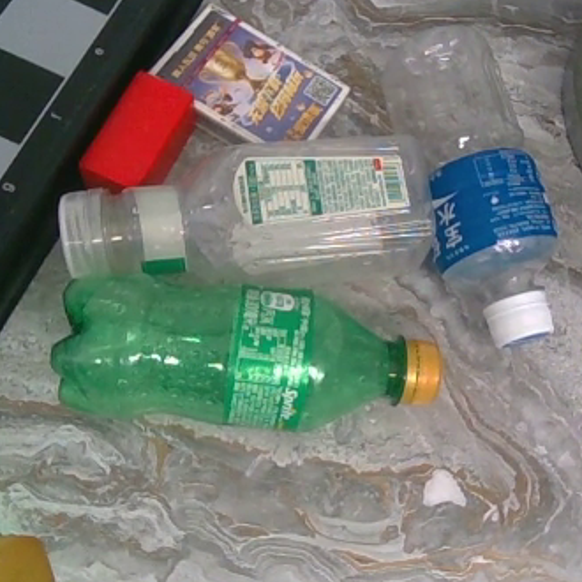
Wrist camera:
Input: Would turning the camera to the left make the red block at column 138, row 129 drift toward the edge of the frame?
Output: no
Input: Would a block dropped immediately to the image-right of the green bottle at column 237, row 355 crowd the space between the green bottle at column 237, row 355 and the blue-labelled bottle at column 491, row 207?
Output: yes
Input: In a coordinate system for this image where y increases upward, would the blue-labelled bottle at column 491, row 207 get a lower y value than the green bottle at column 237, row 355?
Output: no
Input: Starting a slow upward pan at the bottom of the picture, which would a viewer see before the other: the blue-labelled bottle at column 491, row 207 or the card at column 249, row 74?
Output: the blue-labelled bottle
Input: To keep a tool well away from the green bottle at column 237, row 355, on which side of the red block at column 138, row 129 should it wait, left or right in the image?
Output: left
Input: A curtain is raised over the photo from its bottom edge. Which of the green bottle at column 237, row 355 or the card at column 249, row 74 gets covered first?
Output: the green bottle
